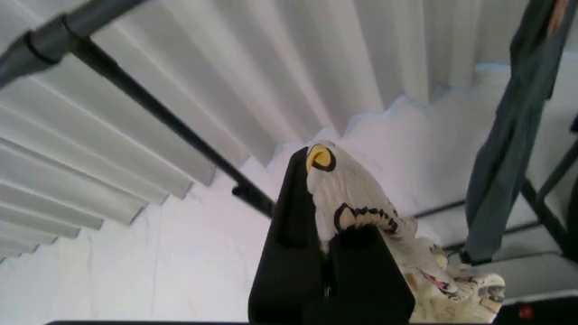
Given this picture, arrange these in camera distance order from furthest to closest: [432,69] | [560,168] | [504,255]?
1. [432,69]
2. [504,255]
3. [560,168]

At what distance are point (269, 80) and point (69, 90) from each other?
71.5 cm

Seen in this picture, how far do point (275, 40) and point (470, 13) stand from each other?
68.1cm

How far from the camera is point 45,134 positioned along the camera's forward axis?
115.4 centimetres

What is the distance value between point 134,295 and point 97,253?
0.46 meters

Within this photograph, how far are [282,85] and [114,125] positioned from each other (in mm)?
702

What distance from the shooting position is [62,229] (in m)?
1.84

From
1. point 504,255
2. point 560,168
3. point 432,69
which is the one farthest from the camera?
point 432,69

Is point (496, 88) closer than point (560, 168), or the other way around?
point (560, 168)

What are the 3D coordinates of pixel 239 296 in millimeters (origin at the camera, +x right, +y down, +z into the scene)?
(-211, 579, 1287)

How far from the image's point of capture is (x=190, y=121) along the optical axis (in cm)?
128.6

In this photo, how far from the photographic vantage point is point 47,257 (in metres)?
1.94

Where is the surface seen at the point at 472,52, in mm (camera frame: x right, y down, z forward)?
(717, -436, 1126)

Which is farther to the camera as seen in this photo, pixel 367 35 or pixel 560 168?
pixel 367 35

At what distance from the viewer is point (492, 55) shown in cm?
125.2

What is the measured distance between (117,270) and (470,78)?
2029 mm

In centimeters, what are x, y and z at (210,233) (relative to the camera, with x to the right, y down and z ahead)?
(-39.4, 35.2, 150.5)

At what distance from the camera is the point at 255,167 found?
5.220 feet

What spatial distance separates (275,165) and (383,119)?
58.2 centimetres

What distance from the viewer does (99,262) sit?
67.92 inches

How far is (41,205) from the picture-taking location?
5.147ft

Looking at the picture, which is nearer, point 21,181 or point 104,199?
point 21,181

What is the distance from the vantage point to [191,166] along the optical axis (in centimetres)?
153.7
